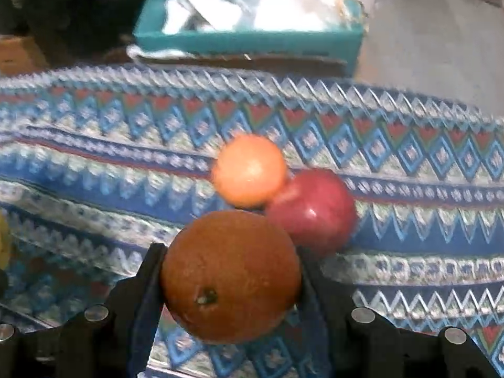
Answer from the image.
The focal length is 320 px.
Would a ruler show the orange near 250,168 as wider than 10 cm? Return a boolean.
False
Need to know the nearer one: the orange near 250,168 or the cloth near 96,161.
orange
